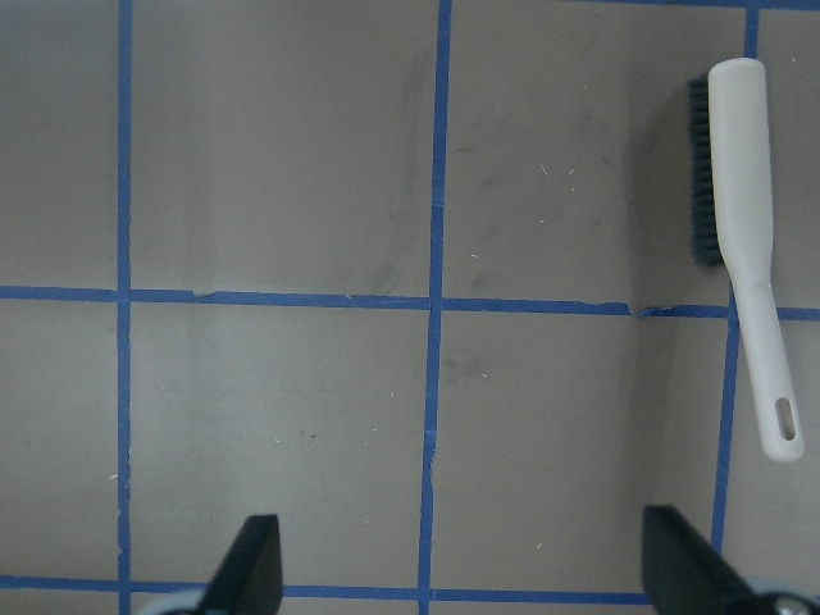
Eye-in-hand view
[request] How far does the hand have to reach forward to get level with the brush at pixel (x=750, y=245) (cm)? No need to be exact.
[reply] Roughly 26 cm ahead of the tips.
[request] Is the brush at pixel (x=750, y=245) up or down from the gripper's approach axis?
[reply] Shift up.
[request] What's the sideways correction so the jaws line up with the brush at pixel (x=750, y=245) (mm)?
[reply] Approximately 219 mm to the right.
